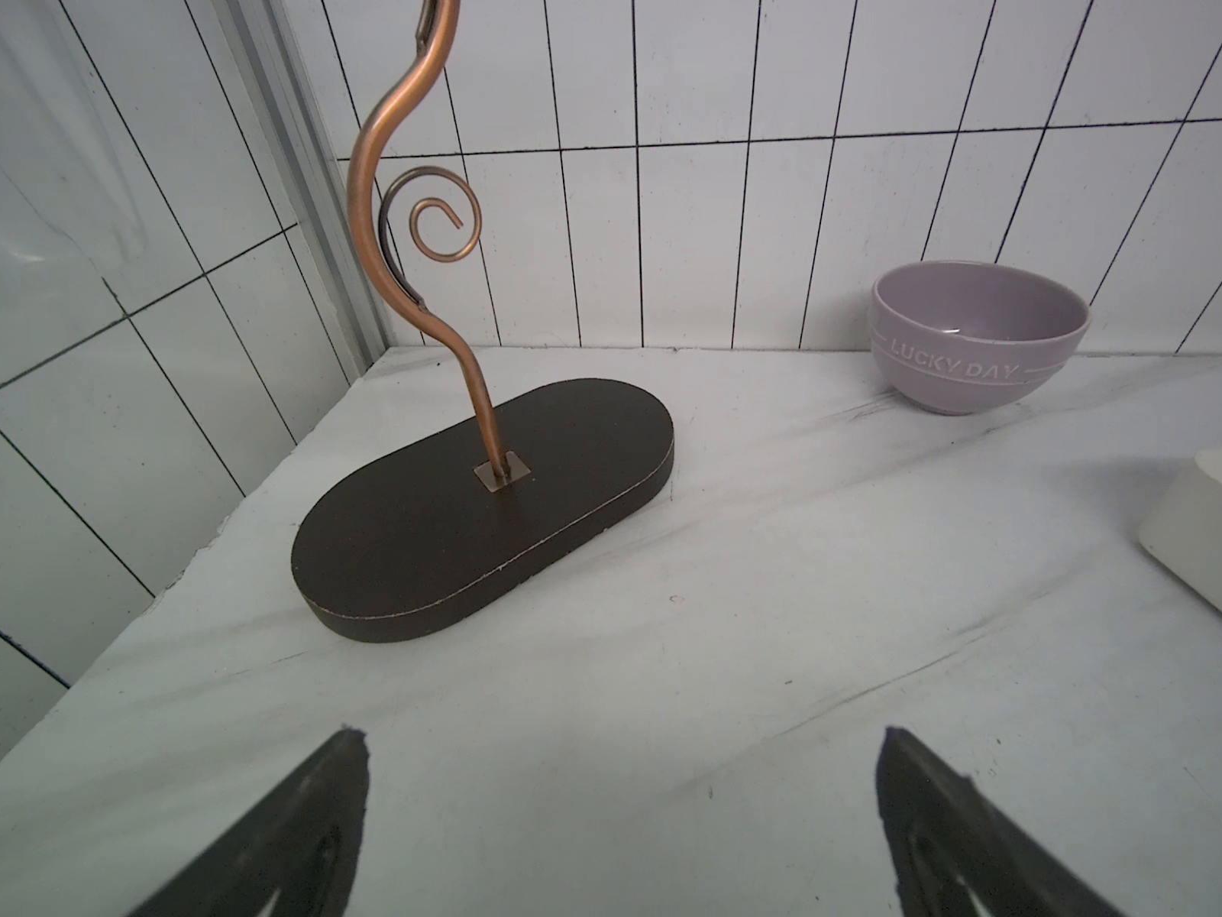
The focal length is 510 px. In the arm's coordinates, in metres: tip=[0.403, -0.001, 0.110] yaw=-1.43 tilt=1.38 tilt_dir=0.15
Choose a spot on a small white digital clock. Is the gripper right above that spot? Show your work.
Small white digital clock: at (1217, 539)
Spot straight below the gripper: (626, 914)
Gap right in the picture ≈ 0.245 m
Gap up in the picture ≈ 0.104 m
Picture right, in the arm's axes = (cos(yaw), sin(yaw)) = (cos(-1.43), sin(-1.43)) = (0.140, -0.990)
Picture up, in the arm's axes = (-sin(yaw), cos(yaw)) = (0.990, 0.140)
Move = gap right × picture right + gap up × picture up = 0.245 × (0.140, -0.990) + 0.104 × (0.990, 0.140) = (0.137, -0.228) m
New position = tip + move = (0.403, -0.001) + (0.137, -0.228) = (0.540, -0.229) m
Length of the move = √(0.137² + (-0.228)²) = 0.266 m
Lined up (within 0.02 m)? 0.266 ≥ 0.02, so no
